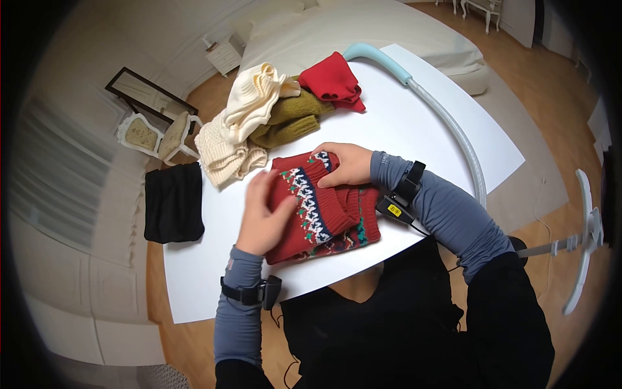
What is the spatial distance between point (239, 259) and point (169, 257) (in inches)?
21.90

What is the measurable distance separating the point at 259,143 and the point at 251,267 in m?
0.344

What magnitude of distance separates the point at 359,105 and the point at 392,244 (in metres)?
0.348

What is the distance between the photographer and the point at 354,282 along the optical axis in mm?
1013

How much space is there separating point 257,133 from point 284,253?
31.7cm

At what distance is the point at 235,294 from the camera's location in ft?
0.970

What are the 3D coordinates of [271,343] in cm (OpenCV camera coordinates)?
(-27.2, 95.2, 102.2)

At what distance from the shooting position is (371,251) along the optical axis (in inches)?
14.22

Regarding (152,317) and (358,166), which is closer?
(358,166)

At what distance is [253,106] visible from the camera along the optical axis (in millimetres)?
425

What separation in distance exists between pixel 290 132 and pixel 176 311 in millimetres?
719

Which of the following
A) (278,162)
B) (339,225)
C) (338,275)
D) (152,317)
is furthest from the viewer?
(152,317)

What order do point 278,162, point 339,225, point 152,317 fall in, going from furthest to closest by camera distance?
point 152,317, point 278,162, point 339,225

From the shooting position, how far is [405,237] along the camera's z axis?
1.129 ft

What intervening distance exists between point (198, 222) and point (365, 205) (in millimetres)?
527

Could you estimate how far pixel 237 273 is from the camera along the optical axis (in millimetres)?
297

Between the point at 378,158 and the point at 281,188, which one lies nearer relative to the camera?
the point at 378,158

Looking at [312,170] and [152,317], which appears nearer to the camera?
[312,170]

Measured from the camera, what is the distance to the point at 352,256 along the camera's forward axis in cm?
37.0

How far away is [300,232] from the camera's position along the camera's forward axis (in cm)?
35.3

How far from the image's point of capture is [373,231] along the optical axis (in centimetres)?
33.6

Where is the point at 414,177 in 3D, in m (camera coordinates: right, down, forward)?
(0.163, -0.032, 0.293)

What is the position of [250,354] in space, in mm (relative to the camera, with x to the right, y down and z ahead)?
(-122, 304, 282)
